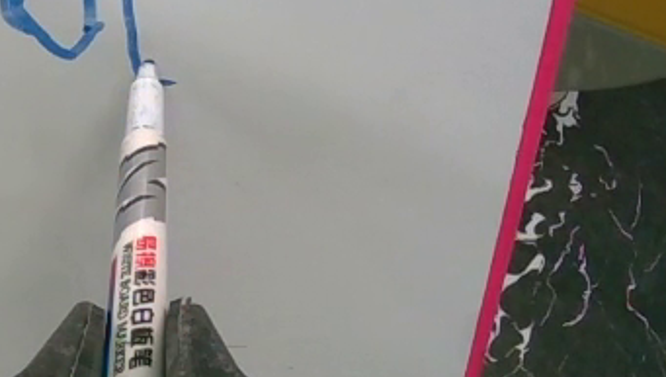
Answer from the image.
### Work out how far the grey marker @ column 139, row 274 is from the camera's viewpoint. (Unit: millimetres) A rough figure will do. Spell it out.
one hundred forty millimetres

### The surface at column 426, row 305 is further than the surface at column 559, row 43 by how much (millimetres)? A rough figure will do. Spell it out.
fifty-one millimetres

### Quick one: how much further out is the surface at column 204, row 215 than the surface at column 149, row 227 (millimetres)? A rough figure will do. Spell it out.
ninety-four millimetres

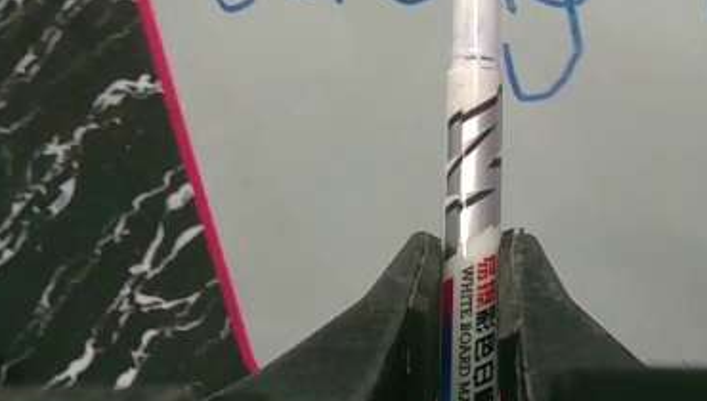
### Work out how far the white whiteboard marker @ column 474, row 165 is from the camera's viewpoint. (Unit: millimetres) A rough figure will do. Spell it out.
one hundred thirty-nine millimetres

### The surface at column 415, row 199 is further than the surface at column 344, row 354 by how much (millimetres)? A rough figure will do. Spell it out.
two hundred thirty-two millimetres

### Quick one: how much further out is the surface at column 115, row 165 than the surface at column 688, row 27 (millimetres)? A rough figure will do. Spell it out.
three hundred twenty-one millimetres

